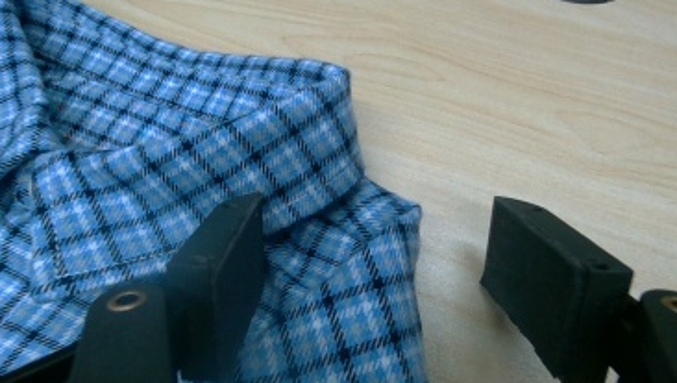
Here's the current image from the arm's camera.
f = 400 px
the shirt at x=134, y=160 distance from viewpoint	3.7 inches
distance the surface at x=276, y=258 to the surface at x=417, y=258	1.5 inches
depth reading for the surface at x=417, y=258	4.2 inches
